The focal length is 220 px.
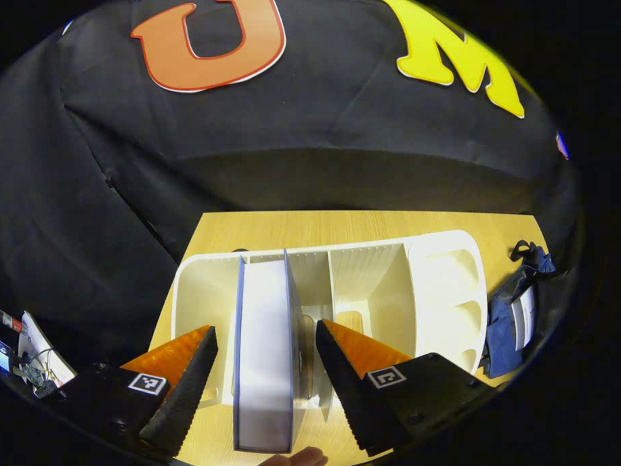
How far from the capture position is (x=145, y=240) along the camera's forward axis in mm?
539

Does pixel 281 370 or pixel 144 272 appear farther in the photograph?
pixel 144 272

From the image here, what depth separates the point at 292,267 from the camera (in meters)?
0.228

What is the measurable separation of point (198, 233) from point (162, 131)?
28.1 cm

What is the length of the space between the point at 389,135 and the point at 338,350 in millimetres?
383

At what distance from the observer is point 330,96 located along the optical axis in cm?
29.3

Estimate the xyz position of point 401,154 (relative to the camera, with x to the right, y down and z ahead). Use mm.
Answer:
(183, -168, 363)

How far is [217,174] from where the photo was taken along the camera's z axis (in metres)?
0.422

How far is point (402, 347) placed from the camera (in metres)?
0.198

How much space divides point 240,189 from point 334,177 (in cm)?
21.1

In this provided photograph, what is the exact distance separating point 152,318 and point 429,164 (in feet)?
3.501

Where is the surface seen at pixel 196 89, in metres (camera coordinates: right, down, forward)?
(-0.186, -0.303, 0.266)

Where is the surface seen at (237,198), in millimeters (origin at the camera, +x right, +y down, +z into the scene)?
(-171, -93, 480)

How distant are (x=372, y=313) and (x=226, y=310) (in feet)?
0.739

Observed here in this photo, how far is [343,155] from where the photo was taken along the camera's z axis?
14.84 inches

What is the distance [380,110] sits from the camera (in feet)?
0.997

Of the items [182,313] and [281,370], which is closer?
[281,370]

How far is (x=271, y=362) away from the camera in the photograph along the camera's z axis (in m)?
0.109

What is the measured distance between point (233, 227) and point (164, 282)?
481 millimetres

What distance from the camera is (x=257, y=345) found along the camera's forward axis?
4.57 inches

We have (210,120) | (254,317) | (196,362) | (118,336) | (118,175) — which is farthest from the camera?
(118,336)

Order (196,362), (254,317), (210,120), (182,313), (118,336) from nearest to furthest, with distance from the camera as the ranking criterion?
(196,362) → (254,317) → (182,313) → (210,120) → (118,336)

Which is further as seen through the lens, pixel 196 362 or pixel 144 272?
pixel 144 272
